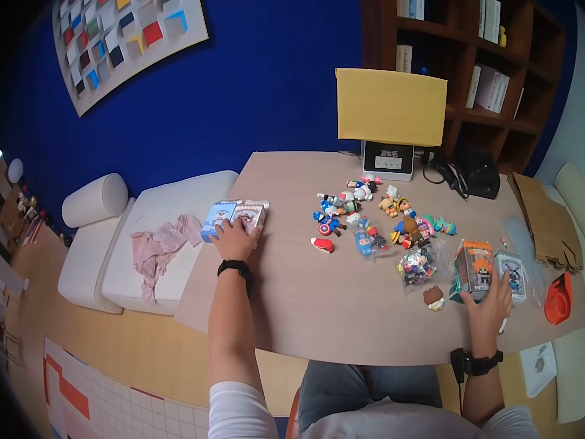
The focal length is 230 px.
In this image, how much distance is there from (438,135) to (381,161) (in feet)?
0.628

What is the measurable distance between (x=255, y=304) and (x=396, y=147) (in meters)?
0.564

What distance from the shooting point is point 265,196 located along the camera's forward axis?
0.672 m

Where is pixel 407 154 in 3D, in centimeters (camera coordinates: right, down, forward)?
(33.4, -19.4, 58.0)

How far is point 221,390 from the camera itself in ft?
0.710

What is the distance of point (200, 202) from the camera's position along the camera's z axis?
1.296 meters

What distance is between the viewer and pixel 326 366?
51.7 centimetres

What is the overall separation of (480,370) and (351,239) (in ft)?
1.358

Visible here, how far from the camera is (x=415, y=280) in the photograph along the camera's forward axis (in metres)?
0.414

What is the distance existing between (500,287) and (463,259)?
0.114m

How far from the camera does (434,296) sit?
0.373 m

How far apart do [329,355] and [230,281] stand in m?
0.244

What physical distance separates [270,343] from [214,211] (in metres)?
0.387

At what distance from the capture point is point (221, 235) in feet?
1.703

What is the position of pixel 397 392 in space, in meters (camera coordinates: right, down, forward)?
(0.269, 0.470, 0.422)

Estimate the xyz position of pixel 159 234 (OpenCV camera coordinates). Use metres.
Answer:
(-0.771, 0.076, 1.134)

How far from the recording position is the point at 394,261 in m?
0.467

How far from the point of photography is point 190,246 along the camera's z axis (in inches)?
42.56
